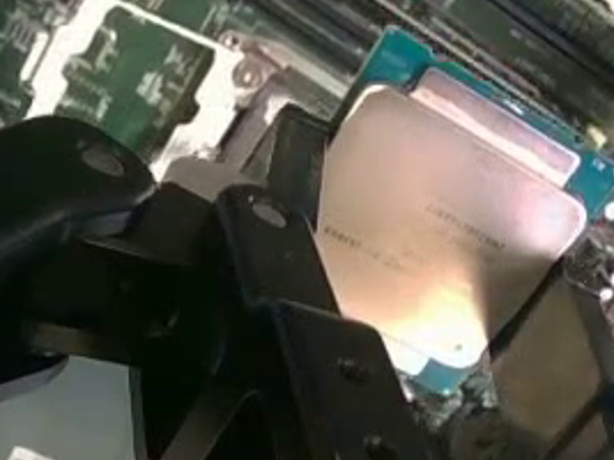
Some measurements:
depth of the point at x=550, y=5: 33 centimetres.
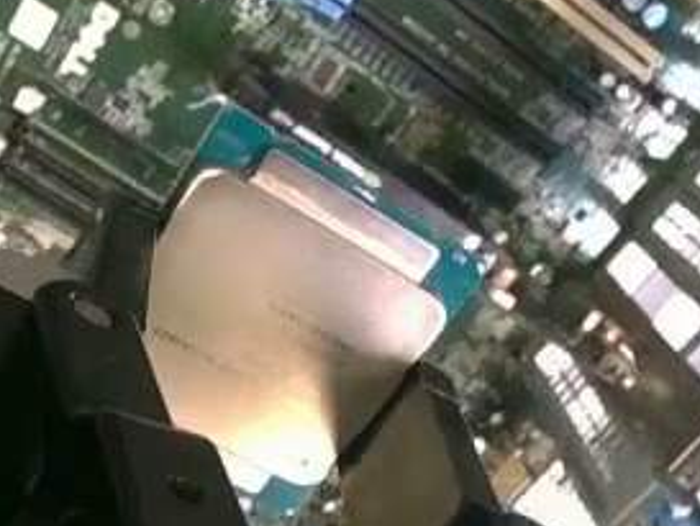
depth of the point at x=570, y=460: 33 centimetres.
